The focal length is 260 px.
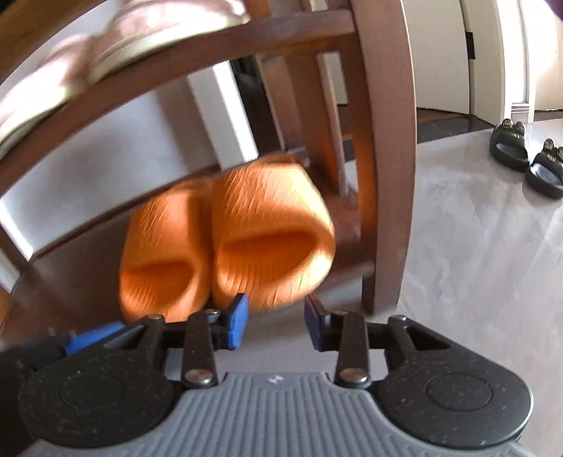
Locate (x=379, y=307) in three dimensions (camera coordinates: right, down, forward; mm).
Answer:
(122, 81, 285)

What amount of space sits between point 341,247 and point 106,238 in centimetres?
45.5

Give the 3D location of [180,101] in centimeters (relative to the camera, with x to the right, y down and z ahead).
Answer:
(-16.0, -23.2, 37.5)

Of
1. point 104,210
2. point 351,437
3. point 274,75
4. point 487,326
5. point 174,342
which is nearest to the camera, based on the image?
point 351,437

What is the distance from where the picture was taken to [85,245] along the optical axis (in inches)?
17.78

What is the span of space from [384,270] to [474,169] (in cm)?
52.0

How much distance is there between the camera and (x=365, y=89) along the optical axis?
13.2 centimetres

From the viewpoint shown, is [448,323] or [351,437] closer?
[351,437]

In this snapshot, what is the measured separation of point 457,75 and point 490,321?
66.8 centimetres

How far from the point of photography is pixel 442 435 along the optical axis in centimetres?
3.2

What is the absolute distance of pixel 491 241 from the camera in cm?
34.8

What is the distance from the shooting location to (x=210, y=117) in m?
0.41

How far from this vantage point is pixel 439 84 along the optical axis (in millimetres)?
559

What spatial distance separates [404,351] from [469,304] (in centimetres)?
33.1

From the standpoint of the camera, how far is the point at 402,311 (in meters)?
0.32

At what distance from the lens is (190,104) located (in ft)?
1.26

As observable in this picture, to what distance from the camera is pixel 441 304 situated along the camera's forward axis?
305 millimetres

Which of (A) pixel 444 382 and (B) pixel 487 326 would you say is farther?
(B) pixel 487 326

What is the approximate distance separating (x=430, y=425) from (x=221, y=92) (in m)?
0.47

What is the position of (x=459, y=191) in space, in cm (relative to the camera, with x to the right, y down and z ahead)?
(39.8, -10.3, 46.1)

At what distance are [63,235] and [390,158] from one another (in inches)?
23.99

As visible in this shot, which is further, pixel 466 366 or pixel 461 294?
pixel 461 294

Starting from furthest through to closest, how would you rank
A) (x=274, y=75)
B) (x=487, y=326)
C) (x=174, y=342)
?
(x=274, y=75) → (x=487, y=326) → (x=174, y=342)
